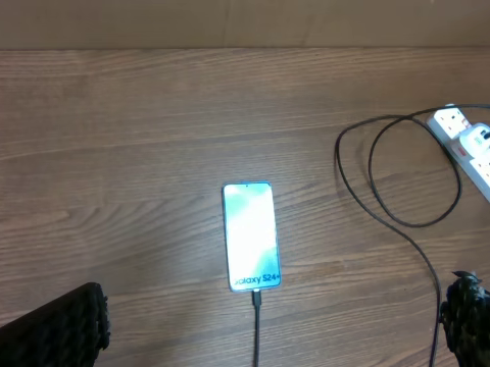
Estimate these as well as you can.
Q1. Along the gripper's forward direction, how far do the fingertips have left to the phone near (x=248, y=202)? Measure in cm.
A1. 37.2 centimetres along the approach axis.

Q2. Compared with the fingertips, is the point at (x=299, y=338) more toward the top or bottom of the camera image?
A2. The point at (x=299, y=338) is nearer the bottom of the camera image than the fingertips.

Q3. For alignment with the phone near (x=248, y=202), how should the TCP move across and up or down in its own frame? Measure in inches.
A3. The gripper should go 1.1 inches left and 6.9 inches down.

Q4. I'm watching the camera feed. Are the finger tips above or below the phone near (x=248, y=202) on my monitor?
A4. In the shot, the finger tips are below the phone near (x=248, y=202).

